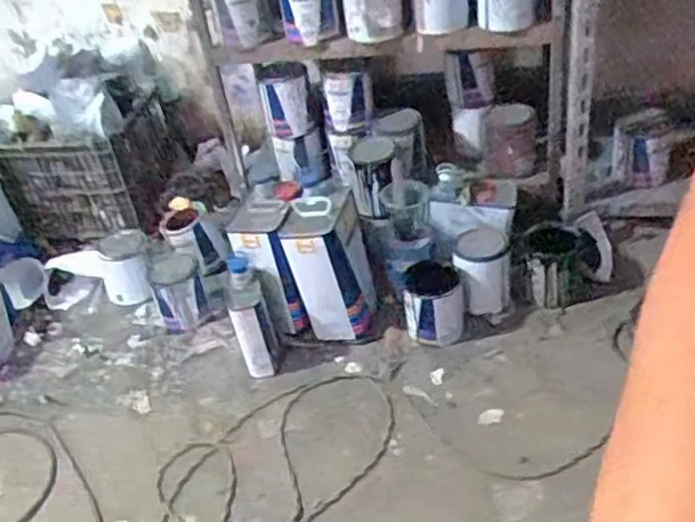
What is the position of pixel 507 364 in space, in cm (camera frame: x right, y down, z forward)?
(27.5, 17.7, 127.9)

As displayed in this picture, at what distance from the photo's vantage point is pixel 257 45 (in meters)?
1.381

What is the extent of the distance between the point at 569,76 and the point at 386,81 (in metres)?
0.325

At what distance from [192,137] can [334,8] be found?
73.9cm

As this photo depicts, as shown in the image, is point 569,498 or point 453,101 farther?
point 453,101

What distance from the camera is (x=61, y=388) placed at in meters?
1.424

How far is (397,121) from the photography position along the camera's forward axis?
142.7cm

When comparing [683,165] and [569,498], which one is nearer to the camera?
[569,498]

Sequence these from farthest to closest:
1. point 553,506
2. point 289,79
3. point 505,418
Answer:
point 289,79 > point 505,418 > point 553,506

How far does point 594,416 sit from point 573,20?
642mm

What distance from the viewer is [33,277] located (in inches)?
64.27

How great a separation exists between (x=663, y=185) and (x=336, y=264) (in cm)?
68.2

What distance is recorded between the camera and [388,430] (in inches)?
47.61

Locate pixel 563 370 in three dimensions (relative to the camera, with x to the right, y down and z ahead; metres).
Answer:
(0.367, 0.186, 1.263)

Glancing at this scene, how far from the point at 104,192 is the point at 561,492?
1.206m

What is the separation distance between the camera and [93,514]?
3.932 feet

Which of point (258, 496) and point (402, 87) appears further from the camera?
point (402, 87)

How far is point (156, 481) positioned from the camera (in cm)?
121.8

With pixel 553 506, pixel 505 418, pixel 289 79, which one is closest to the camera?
pixel 553 506

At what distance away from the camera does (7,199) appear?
1787 millimetres

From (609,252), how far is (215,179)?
95.5 cm

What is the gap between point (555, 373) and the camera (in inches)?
49.61

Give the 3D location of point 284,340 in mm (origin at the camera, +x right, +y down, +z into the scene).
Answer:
(-117, 147, 1379)
